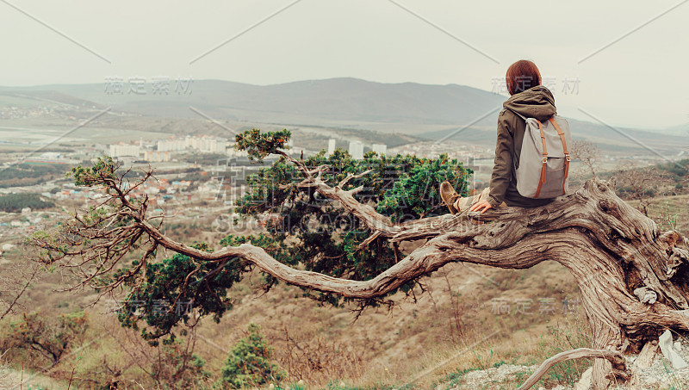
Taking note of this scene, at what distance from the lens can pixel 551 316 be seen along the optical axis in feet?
35.8

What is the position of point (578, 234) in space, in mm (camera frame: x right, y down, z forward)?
(2339, 396, 4363)

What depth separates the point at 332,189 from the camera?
275 inches

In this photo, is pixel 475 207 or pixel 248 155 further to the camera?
pixel 248 155

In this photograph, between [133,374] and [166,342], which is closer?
[166,342]

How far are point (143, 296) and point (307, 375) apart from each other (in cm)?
320

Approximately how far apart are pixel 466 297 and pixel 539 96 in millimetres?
11645

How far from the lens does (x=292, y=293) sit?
18.0m

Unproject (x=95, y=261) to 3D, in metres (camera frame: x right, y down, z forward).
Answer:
(-3.89, 1.03, 6.80)

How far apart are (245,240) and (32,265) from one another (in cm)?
322

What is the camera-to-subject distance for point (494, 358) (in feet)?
21.4

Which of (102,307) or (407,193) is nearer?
(407,193)

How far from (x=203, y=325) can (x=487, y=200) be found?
47.9 ft

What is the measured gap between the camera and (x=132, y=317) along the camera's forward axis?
710cm

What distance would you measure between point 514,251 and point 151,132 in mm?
47850

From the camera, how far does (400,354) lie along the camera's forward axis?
12.2 metres

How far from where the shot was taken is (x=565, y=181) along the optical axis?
3.85 meters

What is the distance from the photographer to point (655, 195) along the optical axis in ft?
28.9

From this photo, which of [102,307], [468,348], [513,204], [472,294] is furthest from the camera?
[102,307]

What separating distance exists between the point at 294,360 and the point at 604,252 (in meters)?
7.15

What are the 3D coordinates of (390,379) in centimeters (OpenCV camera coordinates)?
(70, 282, 666)

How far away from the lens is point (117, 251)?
634 centimetres

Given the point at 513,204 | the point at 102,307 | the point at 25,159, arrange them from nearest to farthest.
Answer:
1. the point at 513,204
2. the point at 102,307
3. the point at 25,159
